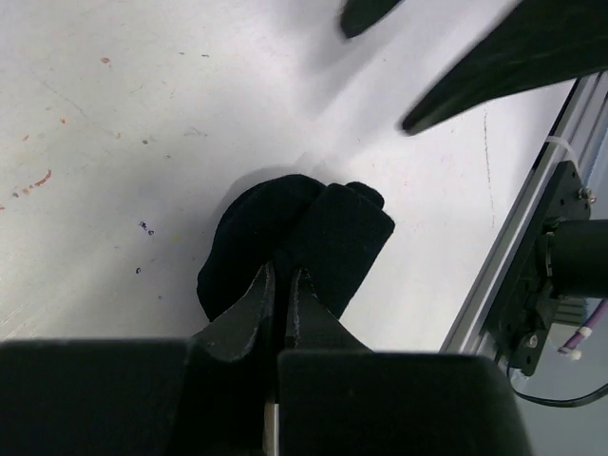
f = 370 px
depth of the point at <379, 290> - 0.211 meters
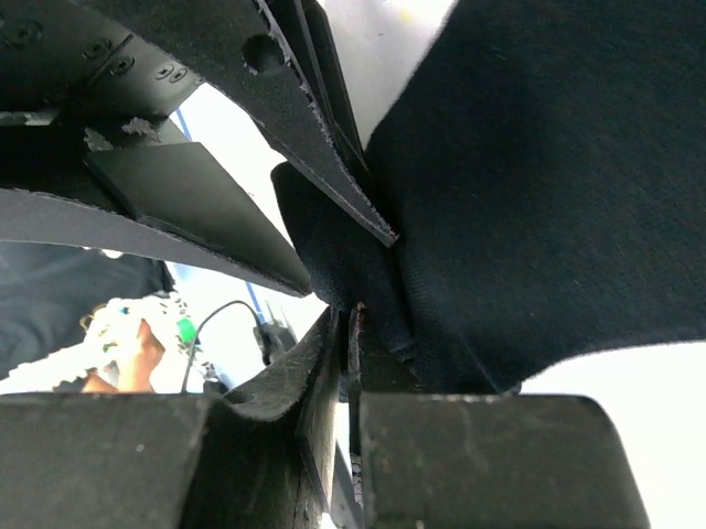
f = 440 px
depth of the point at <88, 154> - 0.102 meters
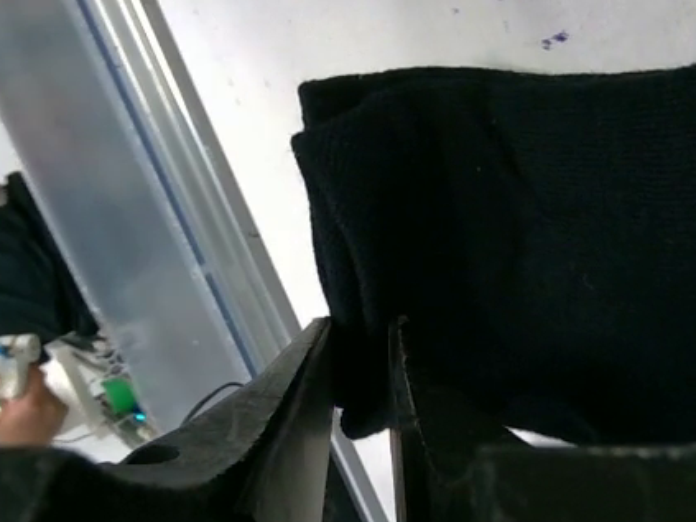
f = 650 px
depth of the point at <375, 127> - 0.134 meters
